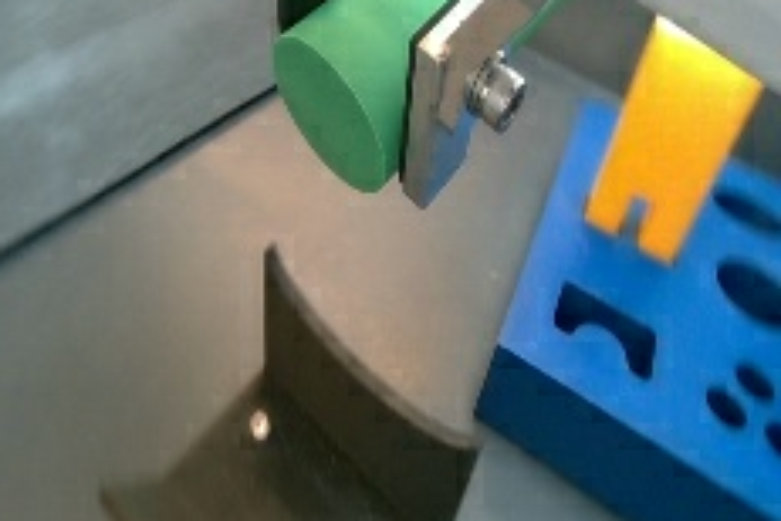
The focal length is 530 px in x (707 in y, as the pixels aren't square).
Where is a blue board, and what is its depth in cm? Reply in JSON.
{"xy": [654, 387], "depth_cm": 26.4}
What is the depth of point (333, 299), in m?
0.347
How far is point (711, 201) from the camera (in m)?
0.362
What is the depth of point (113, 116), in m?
0.390
